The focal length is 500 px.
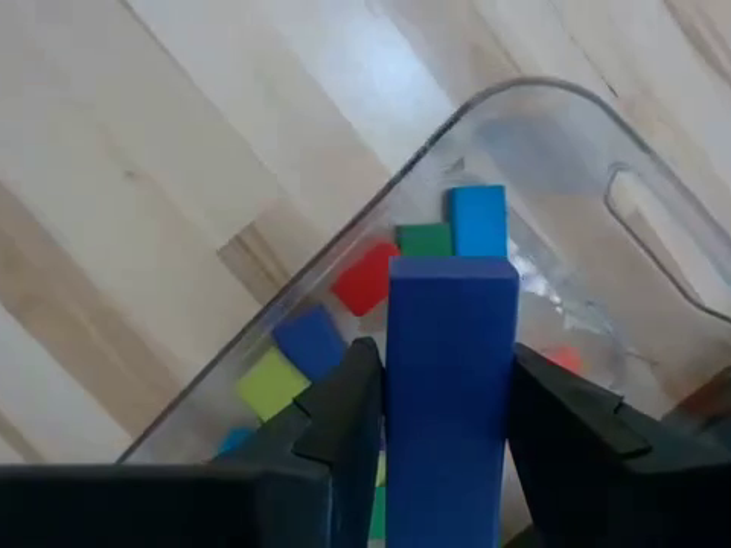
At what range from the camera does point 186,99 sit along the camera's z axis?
229mm

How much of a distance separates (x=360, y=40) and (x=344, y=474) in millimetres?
209

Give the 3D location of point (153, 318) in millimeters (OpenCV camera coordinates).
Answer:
(-100, 21, 240)

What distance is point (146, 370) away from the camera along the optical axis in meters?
0.243

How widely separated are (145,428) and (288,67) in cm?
18.5

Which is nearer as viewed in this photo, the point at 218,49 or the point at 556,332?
the point at 218,49

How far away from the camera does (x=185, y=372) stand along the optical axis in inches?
9.61

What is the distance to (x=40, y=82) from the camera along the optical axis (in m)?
0.226

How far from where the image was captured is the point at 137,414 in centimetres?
24.6

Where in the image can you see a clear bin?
[693,289]

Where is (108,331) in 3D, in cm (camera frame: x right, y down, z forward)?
(-12.0, 2.7, 24.0)

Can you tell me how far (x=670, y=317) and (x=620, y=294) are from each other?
3.1 centimetres

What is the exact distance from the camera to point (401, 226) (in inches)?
9.00

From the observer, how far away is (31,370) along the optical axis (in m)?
0.242

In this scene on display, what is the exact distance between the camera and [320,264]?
0.239 m

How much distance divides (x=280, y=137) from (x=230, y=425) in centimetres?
14.1
